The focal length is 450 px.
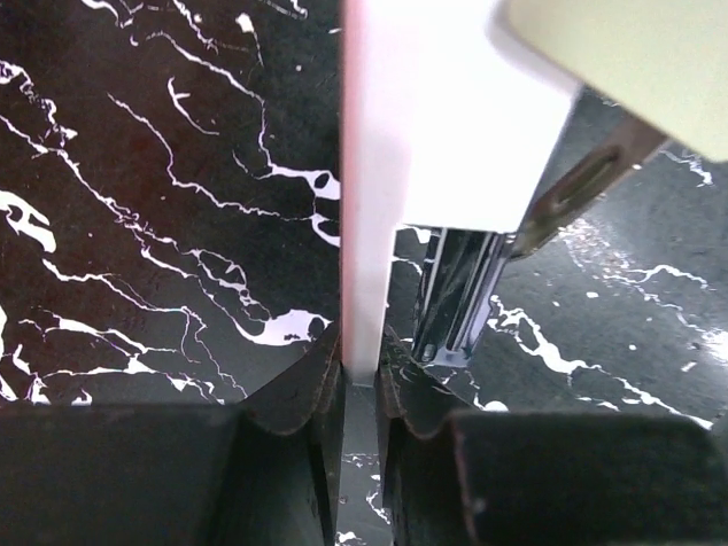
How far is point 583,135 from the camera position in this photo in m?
0.17

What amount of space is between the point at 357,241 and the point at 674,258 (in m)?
0.17

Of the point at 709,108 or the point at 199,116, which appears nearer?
the point at 709,108

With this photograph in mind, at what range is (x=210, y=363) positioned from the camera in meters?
0.20

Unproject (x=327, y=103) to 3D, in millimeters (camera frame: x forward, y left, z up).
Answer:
(176, 14, 66)

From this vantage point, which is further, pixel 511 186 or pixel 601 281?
pixel 601 281

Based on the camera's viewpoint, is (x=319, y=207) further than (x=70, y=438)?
Yes

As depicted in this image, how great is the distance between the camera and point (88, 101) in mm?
179

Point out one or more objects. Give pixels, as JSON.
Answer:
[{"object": "bright metal rail", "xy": [456, 296]}]

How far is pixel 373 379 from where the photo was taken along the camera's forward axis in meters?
0.11

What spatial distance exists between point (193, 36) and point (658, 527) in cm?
20.0

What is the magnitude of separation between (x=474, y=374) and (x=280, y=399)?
0.421ft

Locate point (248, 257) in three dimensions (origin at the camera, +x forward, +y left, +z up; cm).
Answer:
(18.8, 4.8, 0.6)

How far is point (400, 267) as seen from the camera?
0.19 metres

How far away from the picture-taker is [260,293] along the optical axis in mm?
190

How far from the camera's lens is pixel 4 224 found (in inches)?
7.42

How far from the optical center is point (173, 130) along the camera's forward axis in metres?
0.18

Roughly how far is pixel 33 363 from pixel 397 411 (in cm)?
19.6
